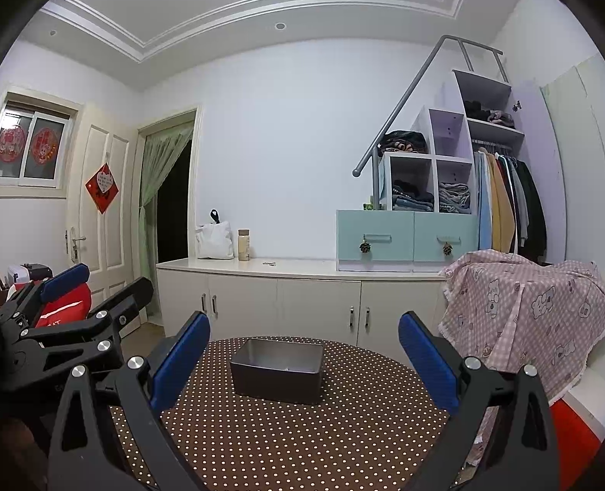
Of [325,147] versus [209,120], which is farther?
[209,120]

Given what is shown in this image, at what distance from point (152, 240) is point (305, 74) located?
2156mm

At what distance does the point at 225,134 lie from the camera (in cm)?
157.2

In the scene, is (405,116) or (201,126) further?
(201,126)

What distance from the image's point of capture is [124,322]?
0.313 feet

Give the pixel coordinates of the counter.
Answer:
[298, 269]

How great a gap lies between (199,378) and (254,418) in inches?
5.71

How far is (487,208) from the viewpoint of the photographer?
0.89m

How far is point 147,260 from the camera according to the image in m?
2.07

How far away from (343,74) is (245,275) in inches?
59.33

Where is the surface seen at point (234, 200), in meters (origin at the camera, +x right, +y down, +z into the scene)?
(-0.463, -0.307, 1.569)

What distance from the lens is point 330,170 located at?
4.698 feet

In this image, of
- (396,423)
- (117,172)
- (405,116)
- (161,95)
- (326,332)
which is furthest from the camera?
(161,95)

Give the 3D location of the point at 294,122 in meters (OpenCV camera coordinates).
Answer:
(-0.051, -0.829, 1.462)

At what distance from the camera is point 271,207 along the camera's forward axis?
1.52m

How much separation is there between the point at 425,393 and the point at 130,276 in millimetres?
2381

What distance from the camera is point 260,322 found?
3.599ft

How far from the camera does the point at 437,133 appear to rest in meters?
1.14
